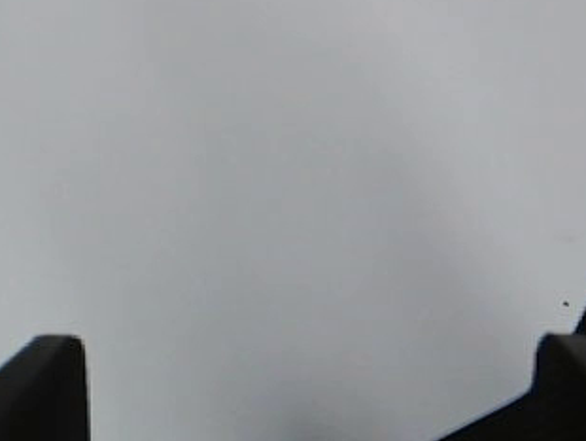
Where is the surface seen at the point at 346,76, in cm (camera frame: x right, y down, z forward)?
(2.1, -5.5, 35.2)

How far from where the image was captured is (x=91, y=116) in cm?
35.4

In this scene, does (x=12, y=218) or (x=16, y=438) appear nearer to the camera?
(x=16, y=438)

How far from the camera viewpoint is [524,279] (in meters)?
0.33

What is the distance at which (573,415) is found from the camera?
0.11 meters

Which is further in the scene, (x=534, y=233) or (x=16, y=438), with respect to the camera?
(x=534, y=233)

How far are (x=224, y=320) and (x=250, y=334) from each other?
1.1 cm

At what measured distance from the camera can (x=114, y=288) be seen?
338mm

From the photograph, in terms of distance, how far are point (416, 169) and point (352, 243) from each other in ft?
0.12

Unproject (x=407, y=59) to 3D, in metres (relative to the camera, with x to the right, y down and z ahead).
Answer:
(0.044, -0.061, 0.352)

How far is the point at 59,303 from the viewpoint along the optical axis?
33.8 cm

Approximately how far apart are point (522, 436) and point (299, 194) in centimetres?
11.5

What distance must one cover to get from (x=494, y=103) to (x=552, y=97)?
0.02 m

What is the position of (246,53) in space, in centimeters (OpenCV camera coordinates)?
(-1.8, -6.4, 35.7)

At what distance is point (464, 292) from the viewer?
1.083 ft

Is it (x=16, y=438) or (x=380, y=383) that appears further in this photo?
(x=380, y=383)

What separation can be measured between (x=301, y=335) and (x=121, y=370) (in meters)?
0.06

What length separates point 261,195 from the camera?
0.34 meters

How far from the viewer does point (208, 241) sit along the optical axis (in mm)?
340

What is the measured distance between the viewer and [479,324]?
12.88 inches

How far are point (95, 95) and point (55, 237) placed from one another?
5.6cm
